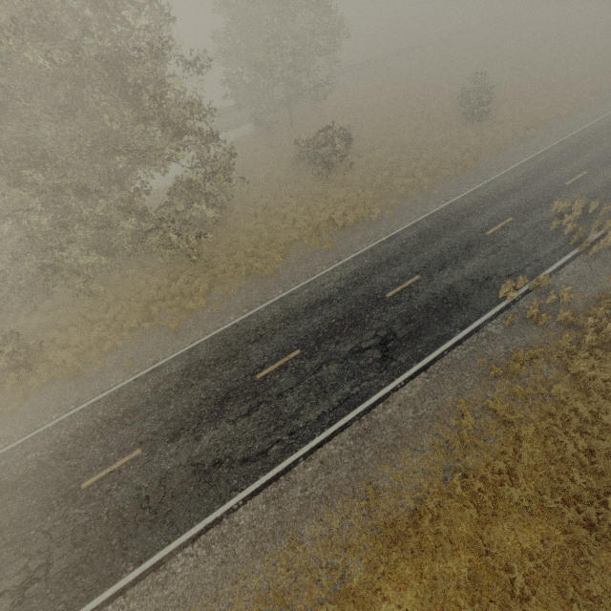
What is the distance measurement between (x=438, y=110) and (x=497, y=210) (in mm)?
16549

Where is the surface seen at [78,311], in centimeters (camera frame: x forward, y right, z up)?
(1788, -1327, -36)

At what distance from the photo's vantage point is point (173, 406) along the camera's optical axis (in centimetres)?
1295

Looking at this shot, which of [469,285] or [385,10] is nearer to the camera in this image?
[469,285]

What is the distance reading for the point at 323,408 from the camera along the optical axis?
476 inches

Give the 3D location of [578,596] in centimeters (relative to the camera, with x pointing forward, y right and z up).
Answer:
(806, 719, -767)

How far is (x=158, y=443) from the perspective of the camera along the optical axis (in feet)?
39.3

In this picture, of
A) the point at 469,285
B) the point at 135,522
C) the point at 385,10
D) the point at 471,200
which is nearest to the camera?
the point at 135,522

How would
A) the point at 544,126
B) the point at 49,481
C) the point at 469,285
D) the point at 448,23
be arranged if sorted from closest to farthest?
the point at 49,481, the point at 469,285, the point at 544,126, the point at 448,23

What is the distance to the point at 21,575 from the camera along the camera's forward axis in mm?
9820

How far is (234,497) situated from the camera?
1053 cm

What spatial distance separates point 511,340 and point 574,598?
8.22 meters

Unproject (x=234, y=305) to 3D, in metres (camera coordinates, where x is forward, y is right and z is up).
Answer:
(16.64, -3.87, -0.03)

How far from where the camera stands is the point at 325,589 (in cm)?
879

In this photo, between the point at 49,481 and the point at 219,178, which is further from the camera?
the point at 219,178

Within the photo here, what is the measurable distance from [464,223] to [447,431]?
12.4 metres

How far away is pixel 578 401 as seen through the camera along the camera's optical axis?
36.2 feet

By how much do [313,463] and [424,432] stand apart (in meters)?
4.20

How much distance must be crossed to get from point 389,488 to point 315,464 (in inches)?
103

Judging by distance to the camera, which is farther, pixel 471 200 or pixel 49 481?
pixel 471 200

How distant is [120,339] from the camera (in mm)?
16172
